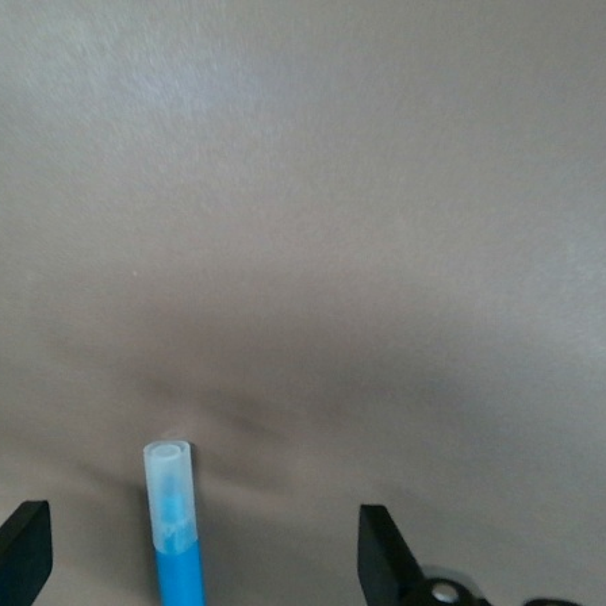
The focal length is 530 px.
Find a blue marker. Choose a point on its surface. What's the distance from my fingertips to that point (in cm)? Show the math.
Where the fingertips would meet: pixel (210, 517), depth ≈ 16.4 cm
Blue marker: pixel (179, 555), depth ≈ 17.7 cm
Forward = object depth − fingertip depth = 17.7 − 16.4 = 1.3 cm
Right of the fingertips ≈ -1.2 cm
Down from the fingertips ≈ 1.8 cm
Total distance = √(forward² + right² + down²) = √(1.3² + (-1.2)² + 1.8²) = 2.5 cm
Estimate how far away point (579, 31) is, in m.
0.15
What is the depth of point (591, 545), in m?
0.18
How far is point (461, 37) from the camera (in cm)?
14.9
